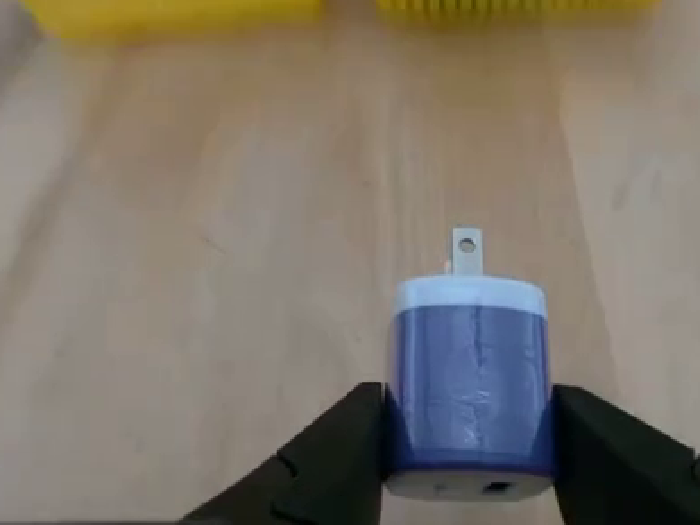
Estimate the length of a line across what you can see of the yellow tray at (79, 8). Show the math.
Actual span ≈ 12.3 cm
Opposite edges: (29, 9), (317, 9)
Span in pixels = 317 - 29 = 288 px
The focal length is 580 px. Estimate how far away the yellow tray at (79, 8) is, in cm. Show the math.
Depth = focal length × actual span / span in pixels = 580 × 12.3 / 288 = 24.8 cm
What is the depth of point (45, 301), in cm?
18.0
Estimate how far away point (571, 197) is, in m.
0.200
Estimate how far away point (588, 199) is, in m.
0.199
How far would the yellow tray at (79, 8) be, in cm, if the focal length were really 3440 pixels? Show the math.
Depth = focal length × actual span / span in pixels = 3440 × 12.3 / 288 = 146.9 cm
